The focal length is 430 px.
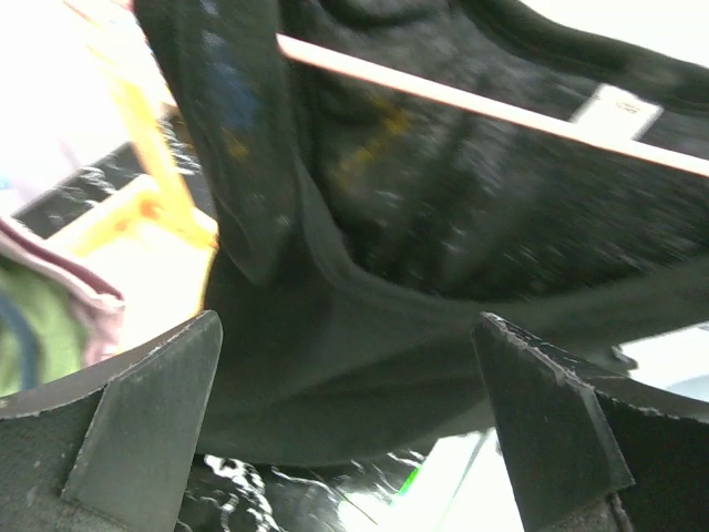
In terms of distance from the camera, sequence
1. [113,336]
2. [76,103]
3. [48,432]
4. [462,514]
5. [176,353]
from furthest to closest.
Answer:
[76,103] → [462,514] → [113,336] → [176,353] → [48,432]

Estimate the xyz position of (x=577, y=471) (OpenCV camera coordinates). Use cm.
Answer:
(4.4, 4.0, 8.6)

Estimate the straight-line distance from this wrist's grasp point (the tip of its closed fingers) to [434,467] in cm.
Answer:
39.5

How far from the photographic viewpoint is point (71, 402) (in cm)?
7.2

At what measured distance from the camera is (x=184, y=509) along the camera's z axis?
1.469 ft

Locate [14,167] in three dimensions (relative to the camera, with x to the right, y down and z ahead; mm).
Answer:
(-505, -151, 632)

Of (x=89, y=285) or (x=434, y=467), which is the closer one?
(x=89, y=285)

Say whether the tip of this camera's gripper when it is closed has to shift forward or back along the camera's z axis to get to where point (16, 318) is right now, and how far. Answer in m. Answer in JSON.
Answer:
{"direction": "forward", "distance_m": 0.149}

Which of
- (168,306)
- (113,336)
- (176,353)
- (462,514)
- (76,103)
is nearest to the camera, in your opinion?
(176,353)

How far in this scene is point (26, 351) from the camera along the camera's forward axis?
0.311m

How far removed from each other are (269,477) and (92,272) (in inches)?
11.05

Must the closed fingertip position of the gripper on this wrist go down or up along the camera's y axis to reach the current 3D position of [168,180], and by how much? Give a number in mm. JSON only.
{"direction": "up", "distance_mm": 125}

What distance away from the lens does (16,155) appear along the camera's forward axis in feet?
2.050

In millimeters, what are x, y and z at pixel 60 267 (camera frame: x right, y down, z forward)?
(-223, -2, 322)

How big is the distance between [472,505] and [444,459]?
5.3 cm

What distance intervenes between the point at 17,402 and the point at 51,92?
0.727 meters

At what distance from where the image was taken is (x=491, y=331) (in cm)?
13.8

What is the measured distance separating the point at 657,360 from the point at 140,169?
76.5 centimetres

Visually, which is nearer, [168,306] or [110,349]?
[110,349]

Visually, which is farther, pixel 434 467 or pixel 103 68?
pixel 434 467

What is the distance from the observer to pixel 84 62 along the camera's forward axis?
63.8cm

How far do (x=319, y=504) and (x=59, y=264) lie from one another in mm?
340

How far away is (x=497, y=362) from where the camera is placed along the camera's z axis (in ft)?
0.433

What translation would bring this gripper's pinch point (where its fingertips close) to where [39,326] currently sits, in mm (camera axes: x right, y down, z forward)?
(-232, 22, 165)

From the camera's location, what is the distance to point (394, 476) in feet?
1.545

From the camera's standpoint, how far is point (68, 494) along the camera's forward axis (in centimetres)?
7.0

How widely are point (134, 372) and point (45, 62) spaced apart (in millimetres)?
706
